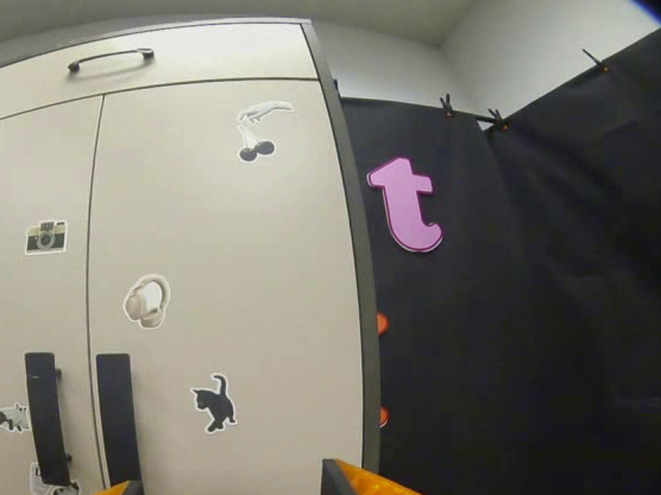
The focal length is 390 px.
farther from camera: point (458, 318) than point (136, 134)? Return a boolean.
True
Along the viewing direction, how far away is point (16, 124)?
0.344 m
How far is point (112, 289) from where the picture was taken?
0.305 m
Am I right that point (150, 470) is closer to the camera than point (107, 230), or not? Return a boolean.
True
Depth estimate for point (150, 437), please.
0.270 m
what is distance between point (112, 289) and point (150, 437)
0.163 m
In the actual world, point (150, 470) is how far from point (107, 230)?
0.268 m
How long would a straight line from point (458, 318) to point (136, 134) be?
0.759 m
